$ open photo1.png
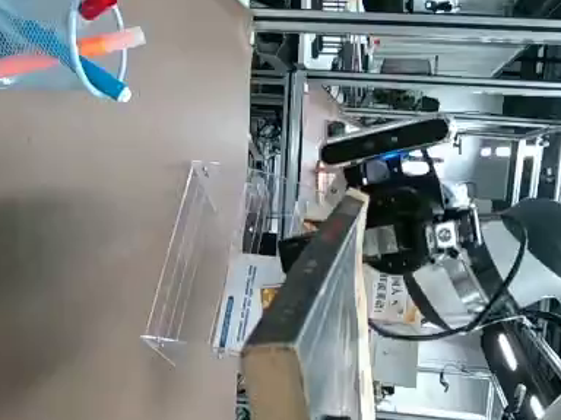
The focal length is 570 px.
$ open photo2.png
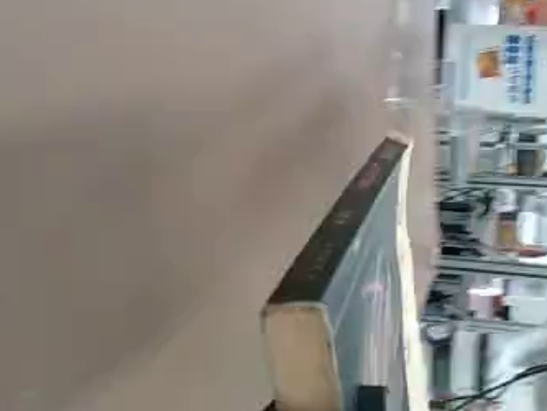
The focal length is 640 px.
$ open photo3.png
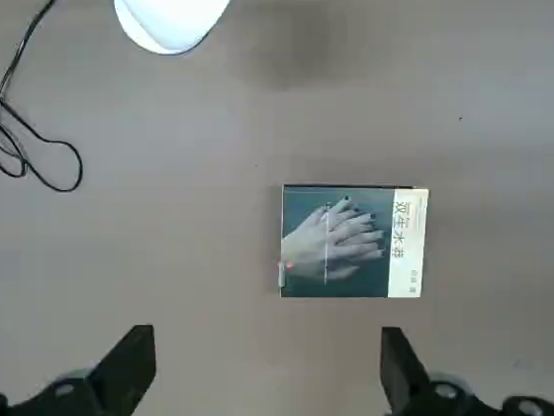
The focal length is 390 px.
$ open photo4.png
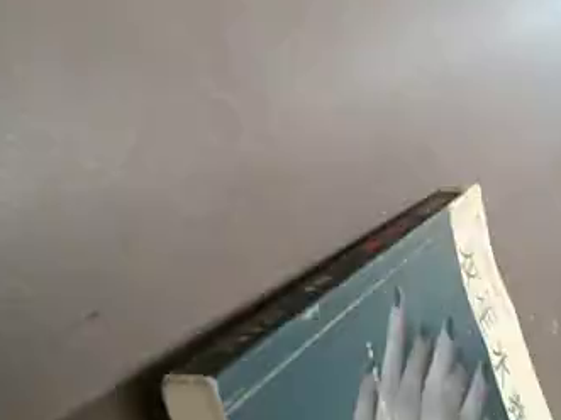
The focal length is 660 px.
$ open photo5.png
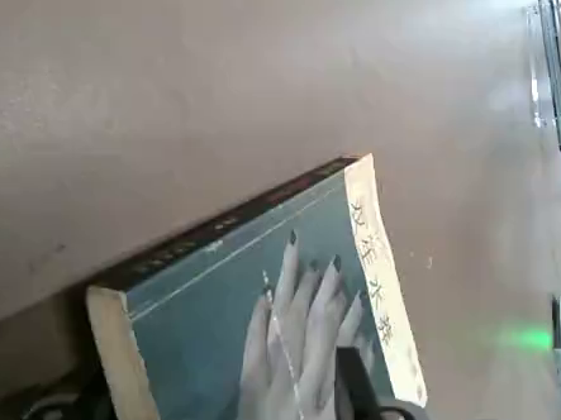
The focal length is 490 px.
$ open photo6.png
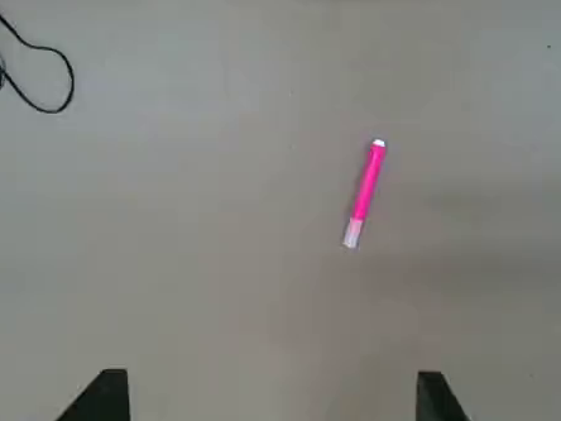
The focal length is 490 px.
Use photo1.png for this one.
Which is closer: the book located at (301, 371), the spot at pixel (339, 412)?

the book located at (301, 371)

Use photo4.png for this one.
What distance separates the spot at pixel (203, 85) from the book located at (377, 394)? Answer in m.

about 0.096 m

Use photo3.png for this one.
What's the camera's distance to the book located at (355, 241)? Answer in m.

about 0.555 m

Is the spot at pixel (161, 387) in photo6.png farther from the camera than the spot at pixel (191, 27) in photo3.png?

yes

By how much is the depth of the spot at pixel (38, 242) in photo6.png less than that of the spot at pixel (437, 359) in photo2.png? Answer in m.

0.453 m

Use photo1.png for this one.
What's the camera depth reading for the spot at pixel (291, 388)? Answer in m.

about 0.106 m

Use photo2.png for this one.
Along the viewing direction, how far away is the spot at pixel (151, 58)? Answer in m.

about 0.477 m

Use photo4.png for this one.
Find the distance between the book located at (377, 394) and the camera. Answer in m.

about 0.169 m

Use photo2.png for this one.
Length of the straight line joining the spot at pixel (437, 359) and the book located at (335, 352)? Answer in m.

about 1.041 m

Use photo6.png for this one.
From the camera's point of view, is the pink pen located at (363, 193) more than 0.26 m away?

yes

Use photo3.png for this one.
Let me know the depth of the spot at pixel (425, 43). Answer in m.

about 0.521 m

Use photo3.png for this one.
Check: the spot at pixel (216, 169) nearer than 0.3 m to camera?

no

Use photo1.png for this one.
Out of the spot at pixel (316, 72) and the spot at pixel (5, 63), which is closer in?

the spot at pixel (5, 63)

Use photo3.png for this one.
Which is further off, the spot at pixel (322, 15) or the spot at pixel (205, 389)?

the spot at pixel (205, 389)

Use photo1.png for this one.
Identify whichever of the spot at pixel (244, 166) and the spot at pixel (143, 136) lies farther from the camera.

the spot at pixel (244, 166)

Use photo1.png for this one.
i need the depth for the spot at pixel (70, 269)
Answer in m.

about 0.647 m

